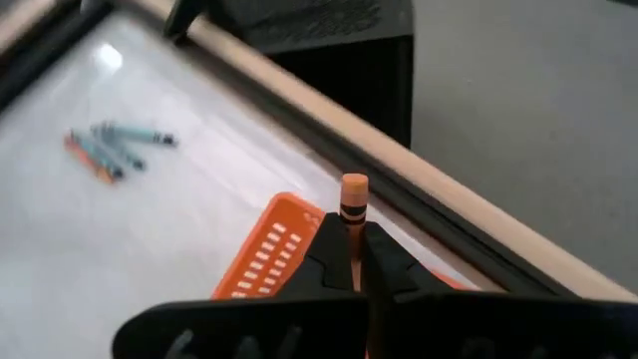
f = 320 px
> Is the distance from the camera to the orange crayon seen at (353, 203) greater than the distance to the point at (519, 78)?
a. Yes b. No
b. No
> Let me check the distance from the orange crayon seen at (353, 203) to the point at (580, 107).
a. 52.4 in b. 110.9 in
a. 52.4 in
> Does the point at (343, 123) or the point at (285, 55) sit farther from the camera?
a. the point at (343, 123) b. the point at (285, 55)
b. the point at (285, 55)
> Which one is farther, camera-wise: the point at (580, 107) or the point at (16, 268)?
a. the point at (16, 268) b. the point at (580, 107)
b. the point at (580, 107)
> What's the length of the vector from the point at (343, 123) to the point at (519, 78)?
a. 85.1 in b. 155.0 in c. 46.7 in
c. 46.7 in
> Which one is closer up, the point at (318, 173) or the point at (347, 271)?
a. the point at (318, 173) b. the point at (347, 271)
b. the point at (347, 271)
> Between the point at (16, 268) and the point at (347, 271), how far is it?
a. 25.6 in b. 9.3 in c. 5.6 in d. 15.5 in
d. 15.5 in
